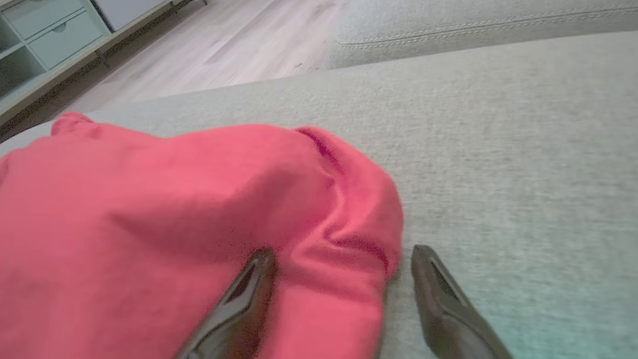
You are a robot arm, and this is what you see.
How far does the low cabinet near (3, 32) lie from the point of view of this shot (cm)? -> 164.7 cm
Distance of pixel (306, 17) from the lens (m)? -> 1.792 m
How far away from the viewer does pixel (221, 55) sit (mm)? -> 1729 mm
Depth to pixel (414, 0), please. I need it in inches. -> 16.5 in
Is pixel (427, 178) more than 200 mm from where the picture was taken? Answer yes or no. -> no
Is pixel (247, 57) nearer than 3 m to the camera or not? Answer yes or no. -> yes
